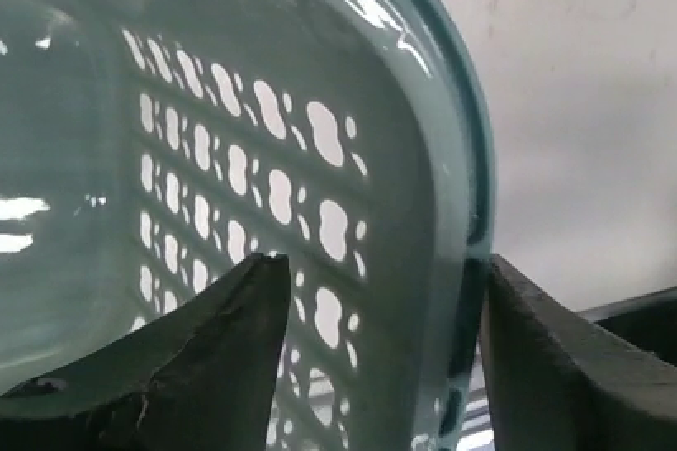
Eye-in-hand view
hand lined up w/ the basket at column 345, row 162 to within 4 centimetres? (yes/no)
Answer: yes
How far in front of the tool tip does the basket at column 345, row 162 sit along the approach axis, ignoring sideways offset (centimetres)? Leave out the unit.
Answer: 1.3
